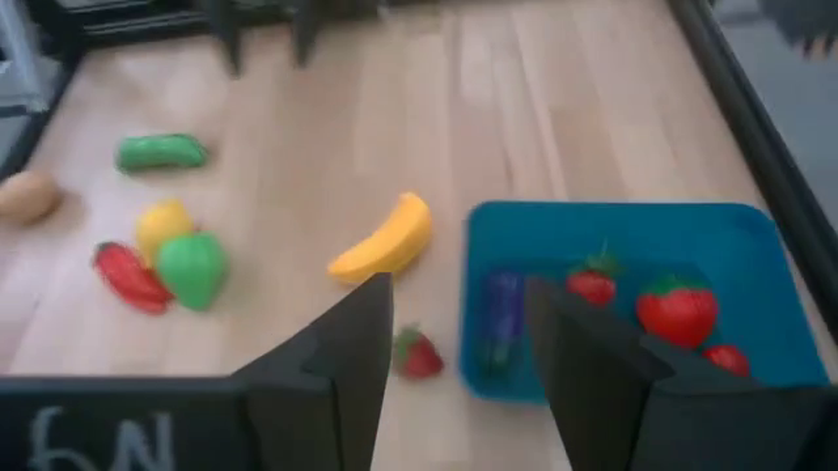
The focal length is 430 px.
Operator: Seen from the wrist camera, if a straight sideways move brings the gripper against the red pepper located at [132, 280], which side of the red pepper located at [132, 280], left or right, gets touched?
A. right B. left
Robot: A. right
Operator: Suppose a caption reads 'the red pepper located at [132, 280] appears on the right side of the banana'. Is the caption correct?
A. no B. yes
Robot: A. no
